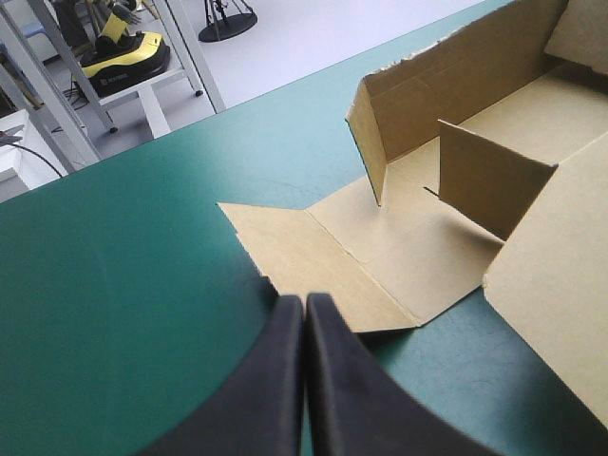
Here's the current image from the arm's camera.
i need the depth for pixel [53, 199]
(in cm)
I'd estimate 59.0 cm.

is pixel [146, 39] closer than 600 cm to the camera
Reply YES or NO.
YES

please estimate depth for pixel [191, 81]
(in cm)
279.1 cm from the camera.

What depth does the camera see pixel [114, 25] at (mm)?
Looks like 3205 mm.

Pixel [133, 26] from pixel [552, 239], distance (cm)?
Around 382.5 cm, point to point.

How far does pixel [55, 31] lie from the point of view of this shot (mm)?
2419 mm, roughly.

